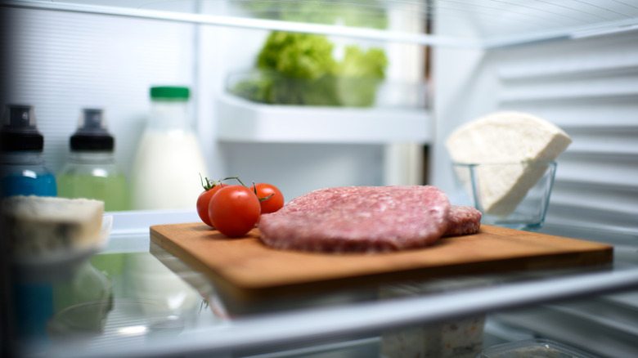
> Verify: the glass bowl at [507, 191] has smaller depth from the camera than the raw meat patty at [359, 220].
No
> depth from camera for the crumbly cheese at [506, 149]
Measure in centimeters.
Around 62.2 centimeters
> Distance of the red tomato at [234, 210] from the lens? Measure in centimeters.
Around 51.6 centimeters
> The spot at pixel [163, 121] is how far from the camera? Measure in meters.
Around 0.737 meters
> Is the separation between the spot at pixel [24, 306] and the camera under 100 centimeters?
Yes
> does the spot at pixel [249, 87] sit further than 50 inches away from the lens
No
